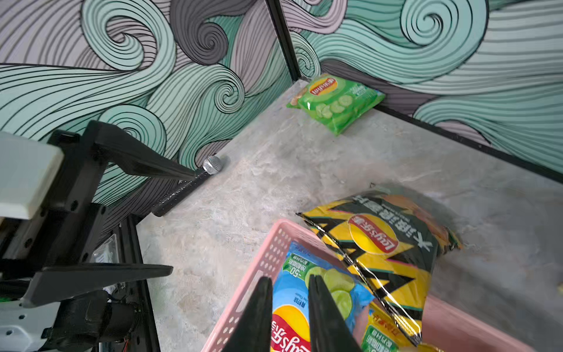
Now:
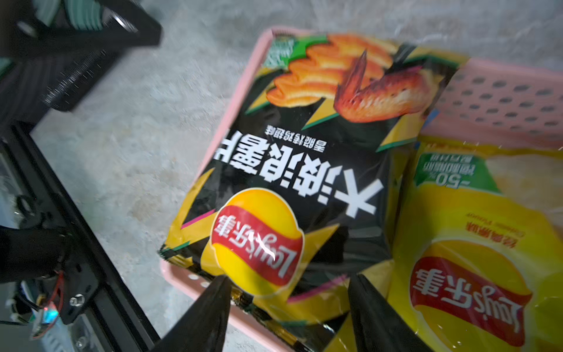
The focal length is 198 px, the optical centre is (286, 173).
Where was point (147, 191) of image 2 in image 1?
[193, 288]
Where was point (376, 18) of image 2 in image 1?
hidden
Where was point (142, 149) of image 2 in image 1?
[198, 254]
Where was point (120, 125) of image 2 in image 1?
[189, 233]
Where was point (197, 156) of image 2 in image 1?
[230, 270]
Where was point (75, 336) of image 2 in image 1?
out of view
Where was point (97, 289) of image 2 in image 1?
out of view
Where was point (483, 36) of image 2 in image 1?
hidden
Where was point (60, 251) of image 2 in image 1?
[131, 325]
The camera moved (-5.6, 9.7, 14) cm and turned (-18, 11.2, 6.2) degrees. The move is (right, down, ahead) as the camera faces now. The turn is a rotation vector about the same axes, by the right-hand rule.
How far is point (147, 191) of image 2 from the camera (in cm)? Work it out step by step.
Same point in image 1: (193, 288)
Lens distortion: small, but non-square pixels can throw off triangulation
Estimated depth ≈ 30.1 cm
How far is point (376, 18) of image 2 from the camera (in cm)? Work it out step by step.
Same point in image 1: hidden, so can't triangulate
Estimated depth ≈ 26.7 cm
